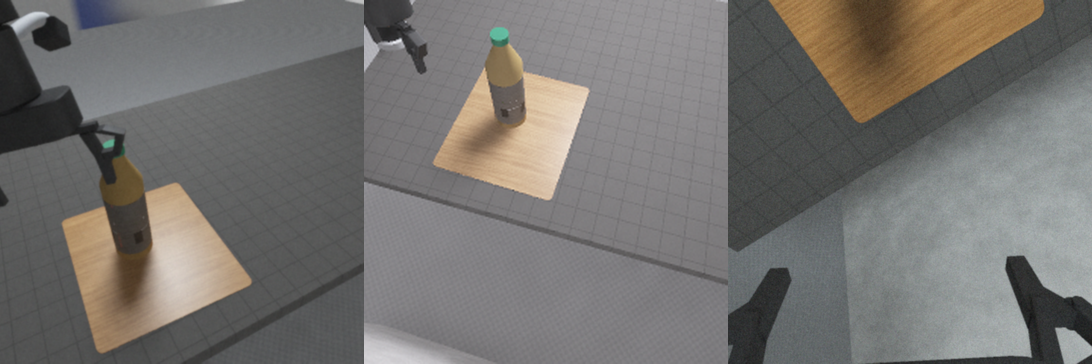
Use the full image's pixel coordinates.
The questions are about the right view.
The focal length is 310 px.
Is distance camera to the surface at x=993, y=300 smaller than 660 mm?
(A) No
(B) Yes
(B)
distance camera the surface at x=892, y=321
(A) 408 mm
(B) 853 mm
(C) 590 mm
(C)
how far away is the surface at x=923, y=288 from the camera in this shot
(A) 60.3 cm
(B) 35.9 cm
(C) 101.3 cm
(A)
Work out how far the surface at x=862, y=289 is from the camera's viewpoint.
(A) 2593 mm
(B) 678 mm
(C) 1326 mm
(B)
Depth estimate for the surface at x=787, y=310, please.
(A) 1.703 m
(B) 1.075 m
(A)
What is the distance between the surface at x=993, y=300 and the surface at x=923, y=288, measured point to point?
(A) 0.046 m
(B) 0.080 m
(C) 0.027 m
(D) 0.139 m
(D)
